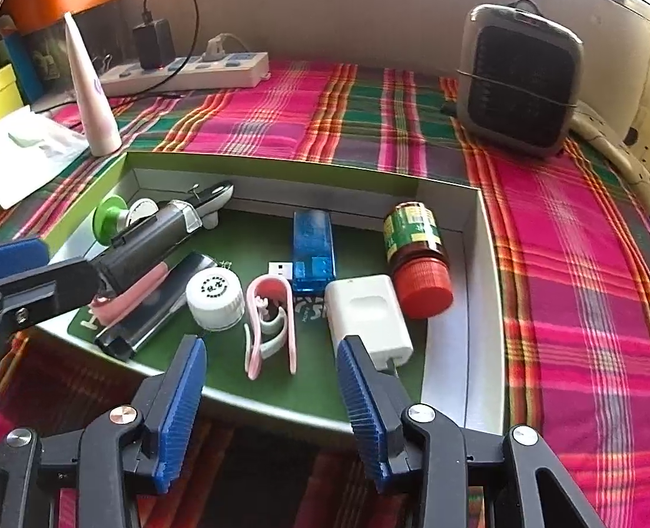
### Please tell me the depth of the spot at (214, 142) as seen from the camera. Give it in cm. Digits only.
29.7

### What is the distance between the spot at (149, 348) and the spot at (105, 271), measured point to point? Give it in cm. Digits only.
4.6

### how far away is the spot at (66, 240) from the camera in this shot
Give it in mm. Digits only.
183

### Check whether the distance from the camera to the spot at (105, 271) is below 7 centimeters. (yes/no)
no

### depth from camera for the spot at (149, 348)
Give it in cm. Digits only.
16.2

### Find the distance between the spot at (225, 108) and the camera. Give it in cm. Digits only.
35.1

